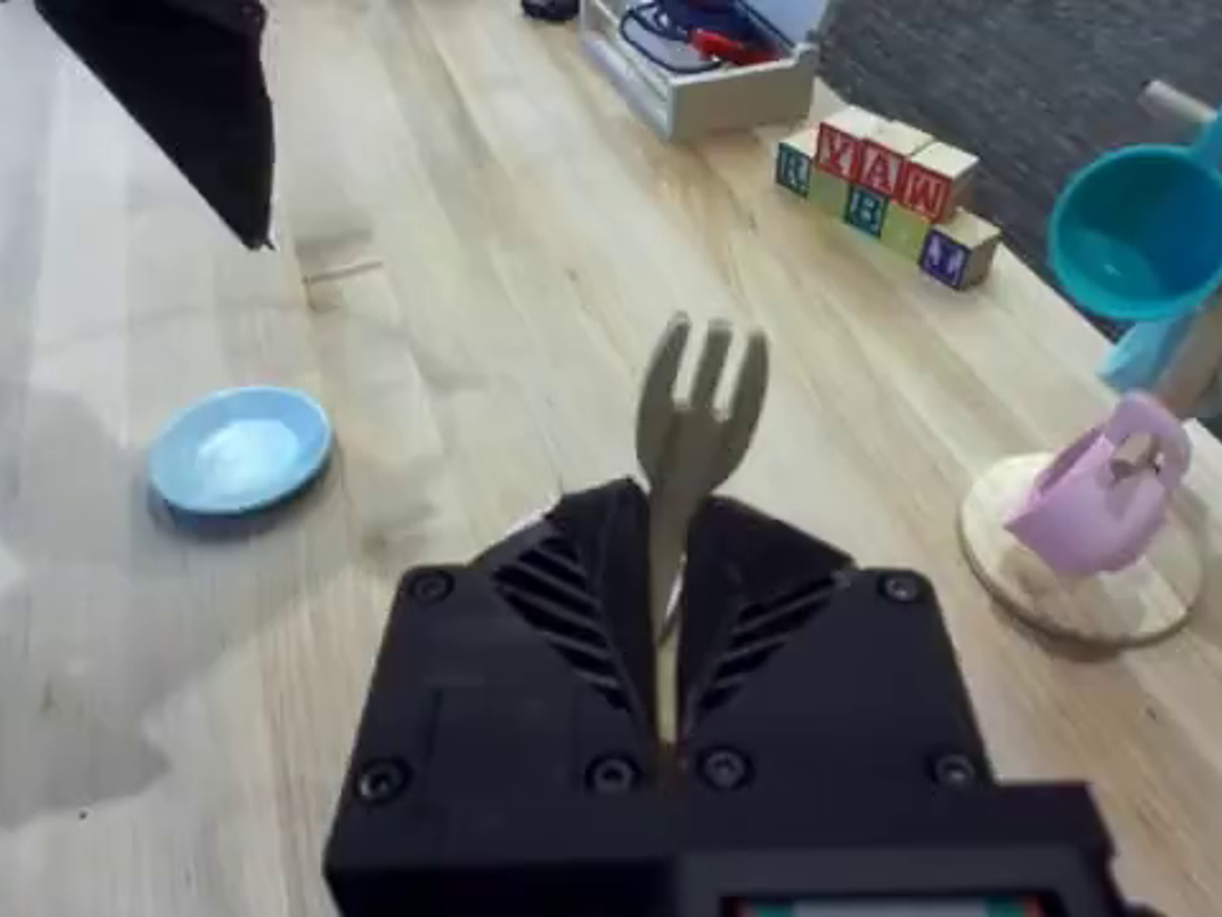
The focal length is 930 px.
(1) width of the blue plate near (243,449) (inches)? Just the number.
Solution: 3.1
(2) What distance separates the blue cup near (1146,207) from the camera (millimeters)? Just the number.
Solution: 310
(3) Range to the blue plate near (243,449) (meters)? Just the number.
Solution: 0.431
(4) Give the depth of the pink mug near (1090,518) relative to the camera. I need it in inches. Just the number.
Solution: 12.7
